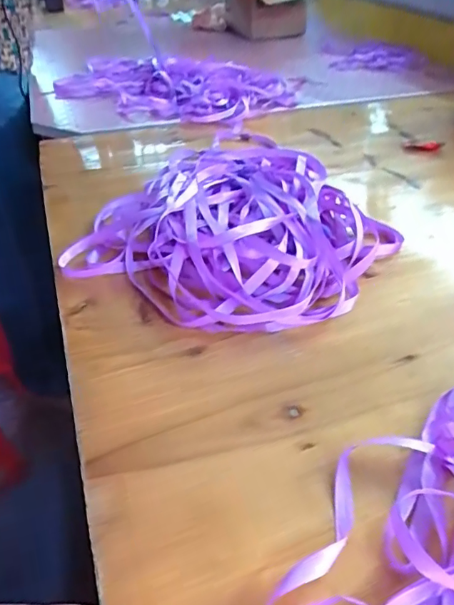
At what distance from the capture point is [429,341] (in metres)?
0.357

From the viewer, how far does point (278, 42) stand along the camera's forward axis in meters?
1.281

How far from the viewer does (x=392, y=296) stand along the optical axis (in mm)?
397

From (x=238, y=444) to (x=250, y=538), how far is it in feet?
0.186

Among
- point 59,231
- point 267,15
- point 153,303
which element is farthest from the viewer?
point 267,15

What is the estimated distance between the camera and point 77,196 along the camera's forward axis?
1.869 feet

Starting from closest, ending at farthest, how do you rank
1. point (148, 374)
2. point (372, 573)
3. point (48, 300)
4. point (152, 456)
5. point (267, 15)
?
point (372, 573) < point (152, 456) < point (148, 374) < point (48, 300) < point (267, 15)

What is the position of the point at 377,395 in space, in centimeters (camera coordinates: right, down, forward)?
(10.0, 6.2, 31.5)

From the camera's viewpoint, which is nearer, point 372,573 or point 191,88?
point 372,573

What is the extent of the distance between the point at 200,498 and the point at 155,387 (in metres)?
0.087

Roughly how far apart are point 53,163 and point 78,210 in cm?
10.5

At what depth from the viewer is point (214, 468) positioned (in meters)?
0.274

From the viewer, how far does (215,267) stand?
1.318ft

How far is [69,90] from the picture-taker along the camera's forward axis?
33.76 inches

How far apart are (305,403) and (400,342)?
0.319 feet

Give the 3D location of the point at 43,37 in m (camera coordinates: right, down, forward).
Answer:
(-0.462, -0.667, 1.190)

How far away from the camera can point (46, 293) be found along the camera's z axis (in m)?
0.938

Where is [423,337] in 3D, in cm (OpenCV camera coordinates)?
(14.9, 2.7, 35.9)

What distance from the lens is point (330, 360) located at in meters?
0.336

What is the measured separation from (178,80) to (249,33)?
1.894 feet

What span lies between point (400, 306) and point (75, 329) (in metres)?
0.260

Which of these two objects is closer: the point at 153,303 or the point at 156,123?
the point at 153,303

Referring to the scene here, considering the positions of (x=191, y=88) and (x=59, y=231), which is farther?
(x=191, y=88)
